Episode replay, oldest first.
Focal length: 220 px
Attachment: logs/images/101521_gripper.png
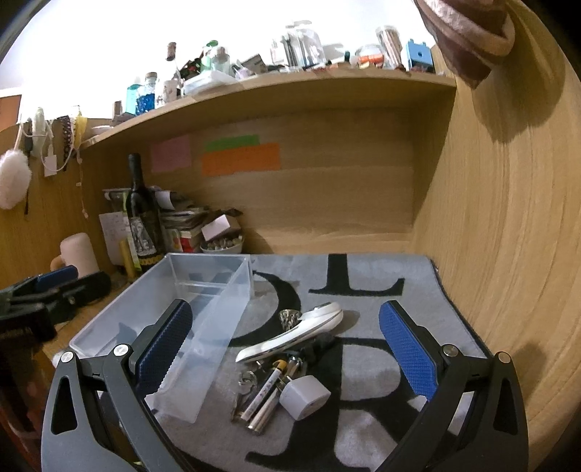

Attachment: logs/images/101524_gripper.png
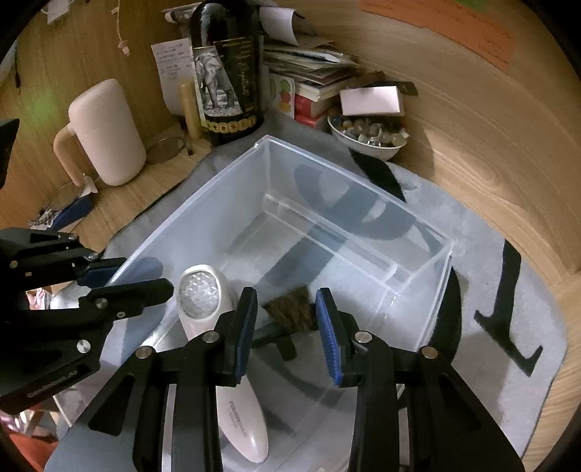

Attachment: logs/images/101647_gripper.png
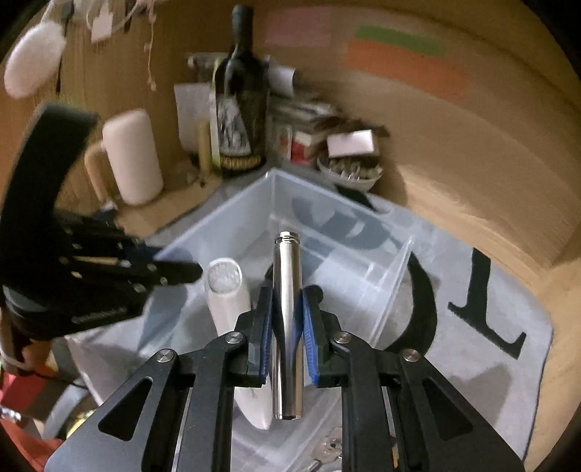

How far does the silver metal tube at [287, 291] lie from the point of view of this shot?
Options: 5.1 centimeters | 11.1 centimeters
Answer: 11.1 centimeters
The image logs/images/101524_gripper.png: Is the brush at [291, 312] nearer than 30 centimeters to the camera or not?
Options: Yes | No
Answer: Yes
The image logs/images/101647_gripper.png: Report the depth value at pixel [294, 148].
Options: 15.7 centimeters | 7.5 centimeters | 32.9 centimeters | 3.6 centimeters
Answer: 32.9 centimeters
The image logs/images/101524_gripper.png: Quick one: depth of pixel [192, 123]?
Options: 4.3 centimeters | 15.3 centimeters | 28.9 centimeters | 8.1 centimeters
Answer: 28.9 centimeters
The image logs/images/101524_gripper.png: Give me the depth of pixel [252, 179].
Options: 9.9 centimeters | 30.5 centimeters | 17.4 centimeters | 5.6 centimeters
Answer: 17.4 centimeters
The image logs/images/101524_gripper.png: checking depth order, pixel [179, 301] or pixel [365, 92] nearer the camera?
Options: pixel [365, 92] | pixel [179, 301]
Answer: pixel [179, 301]
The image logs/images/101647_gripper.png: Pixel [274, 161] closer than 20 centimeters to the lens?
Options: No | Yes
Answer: No
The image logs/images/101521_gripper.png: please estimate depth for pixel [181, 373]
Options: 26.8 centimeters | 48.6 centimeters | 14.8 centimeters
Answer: 14.8 centimeters
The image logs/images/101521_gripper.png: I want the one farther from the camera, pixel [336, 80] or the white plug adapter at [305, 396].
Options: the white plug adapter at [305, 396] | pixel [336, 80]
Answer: pixel [336, 80]
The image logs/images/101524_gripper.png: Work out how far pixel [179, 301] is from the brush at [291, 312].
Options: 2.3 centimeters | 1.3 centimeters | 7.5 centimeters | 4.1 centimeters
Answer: 7.5 centimeters
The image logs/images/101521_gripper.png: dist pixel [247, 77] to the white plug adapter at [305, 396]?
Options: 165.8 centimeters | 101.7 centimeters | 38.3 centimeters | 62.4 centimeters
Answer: 38.3 centimeters
